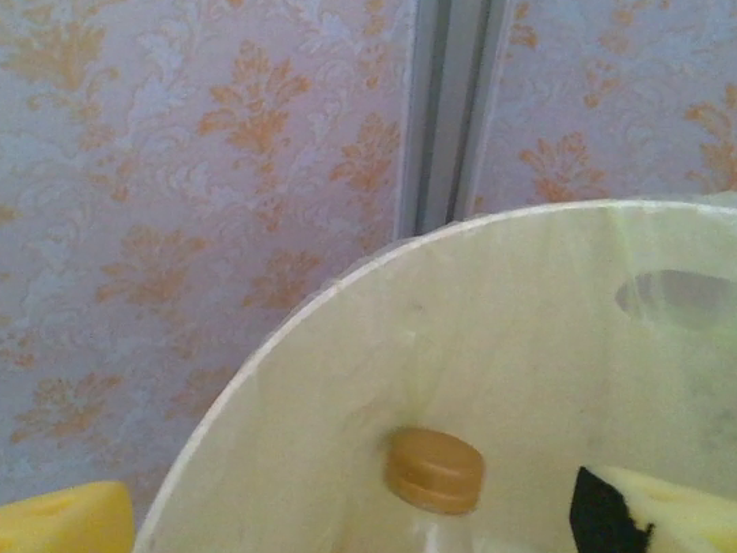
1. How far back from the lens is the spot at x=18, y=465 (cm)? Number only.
27.4
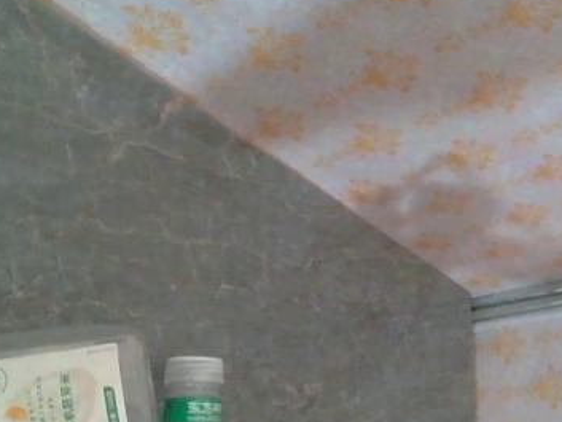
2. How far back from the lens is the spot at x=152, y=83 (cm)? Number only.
54.1
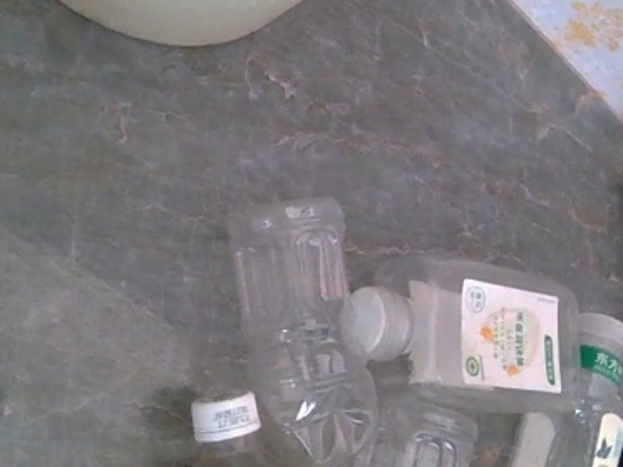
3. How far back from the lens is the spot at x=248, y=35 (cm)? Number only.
39.0
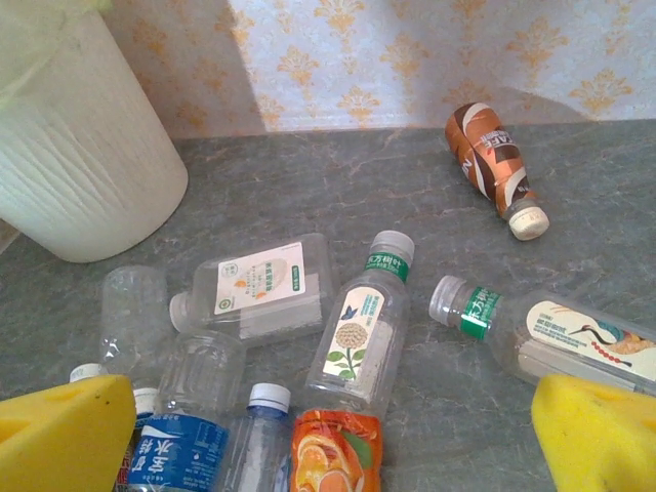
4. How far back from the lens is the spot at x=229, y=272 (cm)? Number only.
38.8
